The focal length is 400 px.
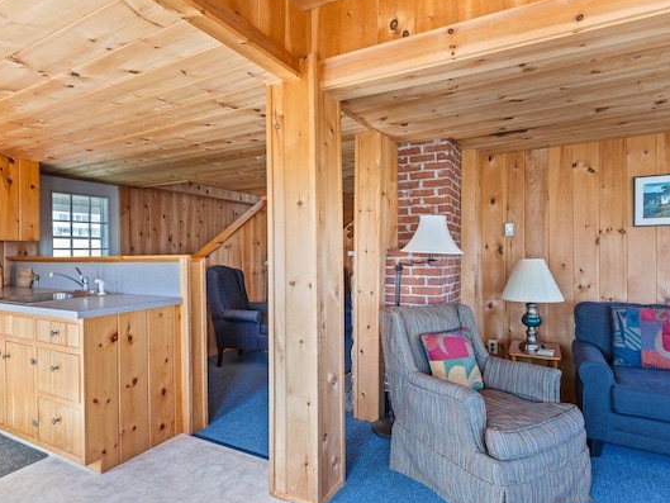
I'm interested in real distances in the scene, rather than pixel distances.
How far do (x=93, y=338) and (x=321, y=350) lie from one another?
4.16 ft

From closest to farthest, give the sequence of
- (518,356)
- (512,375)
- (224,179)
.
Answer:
(512,375) < (518,356) < (224,179)

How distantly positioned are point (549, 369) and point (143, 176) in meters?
4.31

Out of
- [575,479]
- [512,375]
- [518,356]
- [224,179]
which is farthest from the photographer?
[224,179]

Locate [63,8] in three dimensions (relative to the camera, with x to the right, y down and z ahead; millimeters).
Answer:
(-926, -834, 1438)

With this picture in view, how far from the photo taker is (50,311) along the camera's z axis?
2270 mm

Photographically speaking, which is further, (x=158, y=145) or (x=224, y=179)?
(x=224, y=179)

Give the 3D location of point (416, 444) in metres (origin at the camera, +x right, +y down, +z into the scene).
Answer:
(0.42, 0.99, 2.00)

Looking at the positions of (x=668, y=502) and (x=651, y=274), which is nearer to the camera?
(x=668, y=502)

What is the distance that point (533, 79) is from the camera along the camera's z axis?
1.89 metres

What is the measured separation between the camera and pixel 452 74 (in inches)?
65.4

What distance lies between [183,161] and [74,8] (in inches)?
95.9

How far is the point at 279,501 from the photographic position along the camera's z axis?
1927mm

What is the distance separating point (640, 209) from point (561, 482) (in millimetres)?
2182

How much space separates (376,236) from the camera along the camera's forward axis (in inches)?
109

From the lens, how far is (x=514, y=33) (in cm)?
140

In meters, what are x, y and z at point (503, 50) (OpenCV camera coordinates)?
(0.62, -0.74, 1.44)

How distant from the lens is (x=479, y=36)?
4.81ft

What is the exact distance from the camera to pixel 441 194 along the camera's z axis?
2.89m

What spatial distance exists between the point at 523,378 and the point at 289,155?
1.70m

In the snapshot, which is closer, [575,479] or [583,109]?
[575,479]

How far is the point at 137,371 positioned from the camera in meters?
2.46

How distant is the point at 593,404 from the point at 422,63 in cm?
210
